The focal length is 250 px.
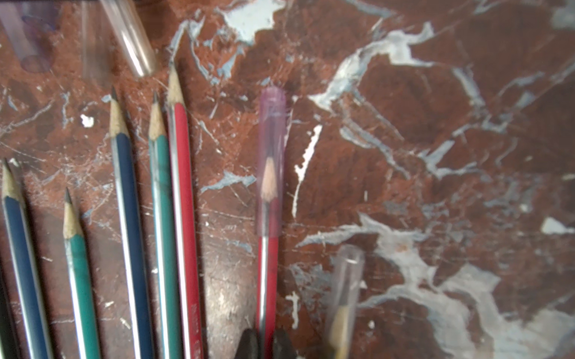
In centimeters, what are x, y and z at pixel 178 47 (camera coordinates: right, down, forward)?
(-4.2, -4.7, 9.7)

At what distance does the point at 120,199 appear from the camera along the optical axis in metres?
0.093

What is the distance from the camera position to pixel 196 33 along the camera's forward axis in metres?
0.096

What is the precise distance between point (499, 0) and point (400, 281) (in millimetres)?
89

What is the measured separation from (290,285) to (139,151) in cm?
7.8

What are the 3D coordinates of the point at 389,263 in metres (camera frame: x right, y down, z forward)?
(0.035, 0.028, 0.091)

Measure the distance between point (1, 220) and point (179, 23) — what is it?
11.7 centimetres

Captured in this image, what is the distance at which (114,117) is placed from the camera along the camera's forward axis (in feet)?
0.307

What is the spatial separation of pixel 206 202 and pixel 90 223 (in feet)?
0.177

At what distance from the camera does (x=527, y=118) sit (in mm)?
88

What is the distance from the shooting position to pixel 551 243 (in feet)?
0.288

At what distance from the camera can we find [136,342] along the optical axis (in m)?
0.093

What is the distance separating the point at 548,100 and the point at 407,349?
3.42 inches

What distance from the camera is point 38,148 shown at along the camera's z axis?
102 millimetres

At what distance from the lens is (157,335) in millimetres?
98

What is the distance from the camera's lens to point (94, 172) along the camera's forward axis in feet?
0.328

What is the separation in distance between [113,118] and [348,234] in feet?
0.320

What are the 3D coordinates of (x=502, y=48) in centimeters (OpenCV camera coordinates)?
(6.6, -3.8, 8.9)
